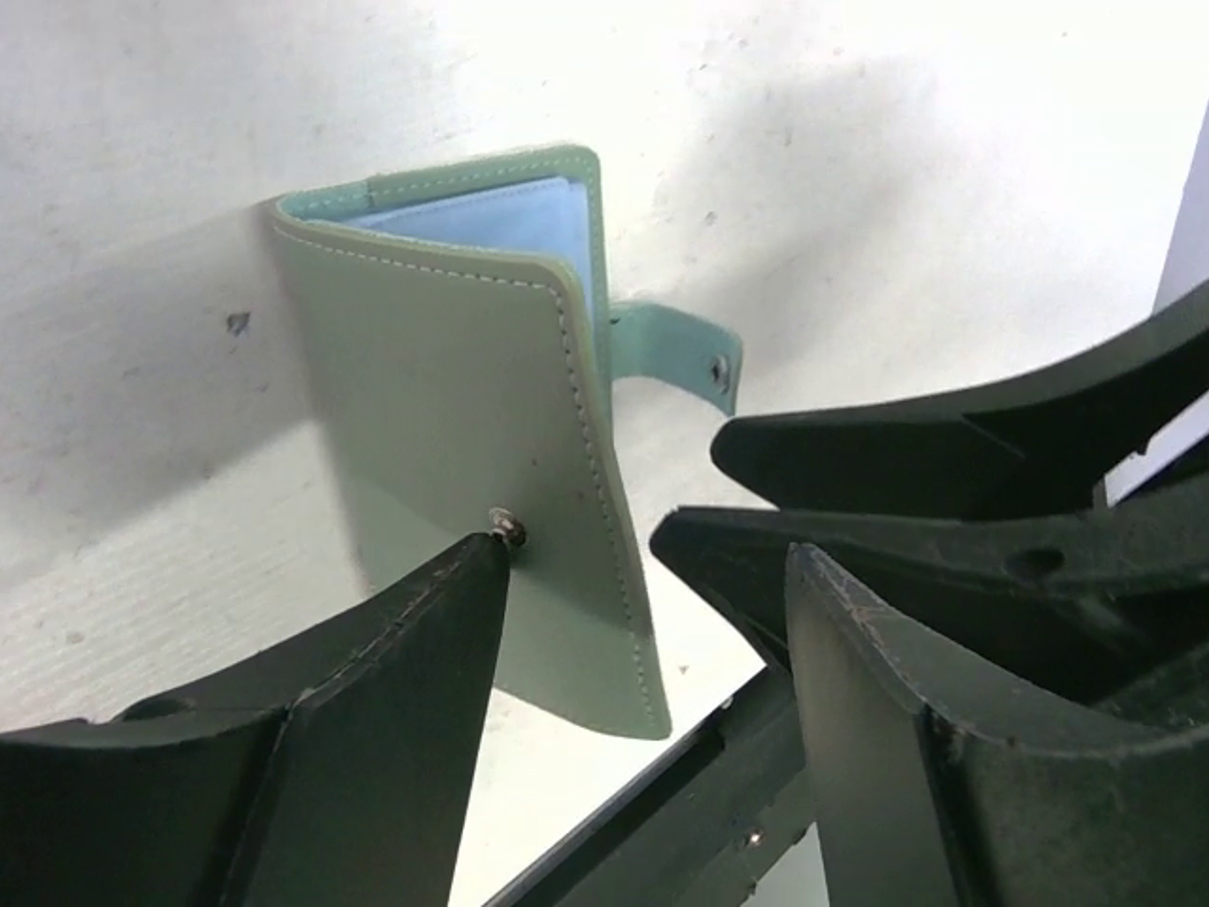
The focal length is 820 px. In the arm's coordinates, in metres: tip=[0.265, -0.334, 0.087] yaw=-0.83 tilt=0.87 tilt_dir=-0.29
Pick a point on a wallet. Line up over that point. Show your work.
Wallet: at (471, 341)
Spot straight below the gripper: (428, 430)
Offset right in the picture: about -0.016 m (as if seen from straight overhead; perspective puts the point's pixel right of the landing spot)
Offset up in the picture: about 0.039 m
Picture right, in the arm's axes = (cos(yaw), sin(yaw)) = (cos(-0.83), sin(-0.83)) = (0.675, -0.738)
Picture up, in the arm's axes = (-sin(yaw), cos(yaw)) = (0.738, 0.675)
Move = offset right * picture right + offset up * picture up = -0.016 * (0.675, -0.738) + 0.039 * (0.738, 0.675) = (0.018, 0.038) m
Target = tip + move = (0.265, -0.334) + (0.018, 0.038) = (0.283, -0.296) m
Length of the move = sqrt(0.018^2 + 0.038^2) = 0.042 m
Lined up already (within 0.02 m)? 0.042 >= 0.02, so no
